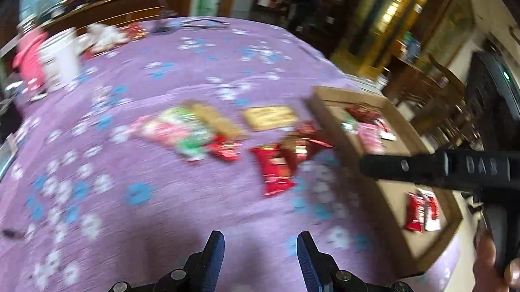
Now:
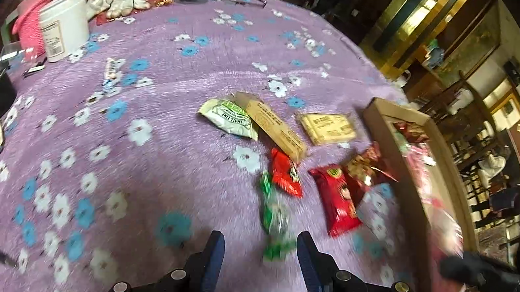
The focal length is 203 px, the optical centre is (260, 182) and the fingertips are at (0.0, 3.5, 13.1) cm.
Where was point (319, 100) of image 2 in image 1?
[264, 97]
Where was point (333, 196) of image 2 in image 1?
[265, 164]
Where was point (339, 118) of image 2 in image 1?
[280, 108]
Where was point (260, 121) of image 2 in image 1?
[205, 118]
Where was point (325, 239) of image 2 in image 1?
[262, 200]
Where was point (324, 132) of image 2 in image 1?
[264, 119]
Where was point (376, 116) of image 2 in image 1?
[317, 102]
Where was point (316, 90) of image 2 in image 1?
[263, 91]
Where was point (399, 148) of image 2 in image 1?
[343, 124]
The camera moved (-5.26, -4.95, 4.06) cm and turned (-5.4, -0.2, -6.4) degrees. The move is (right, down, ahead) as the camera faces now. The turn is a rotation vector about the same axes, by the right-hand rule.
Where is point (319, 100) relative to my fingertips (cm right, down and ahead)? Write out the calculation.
Same point in image 1: (264, 97)
Lens distortion: too large to triangulate
Depth by eye ~ 24.2 cm
Right of the camera ~ 7.8 cm
Down from the camera ~ -10.9 cm
Offset = (right, down, depth) - fingertips = (7.8, -10.9, 24.2) - (0.0, 3.5, 13.1) = (7.8, -14.4, 11.1) cm
If I closed now, would that point be between the fingertips? no
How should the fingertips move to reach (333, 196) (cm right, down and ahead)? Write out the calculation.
Same point in image 1: (265, 164)
Lens distortion: small
With the camera's turn undone = (265, 164) rotated by (5.4, 0.2, 6.4) degrees = (269, 145)
Disparity in x = 269 - 333 = -64 px
Pixels from centre = 269 - 260 = 9 px
Depth = (focal length * move right - pixels from centre * move ahead) / disparity = (203 * (-5.26) - 9 * 4.06) / (-64) = (-1067.78 - 36.54) / (-64) = -1104.32 / (-64) = 17.3 cm
Right of the camera ~ 6.6 cm
Down from the camera ~ 1.2 cm
Offset = (right, down, depth) - fingertips = (6.6, 1.2, 17.3) - (0.0, 3.5, 13.1) = (6.6, -2.3, 4.2) cm
If I closed now, would that point be between the fingertips? no
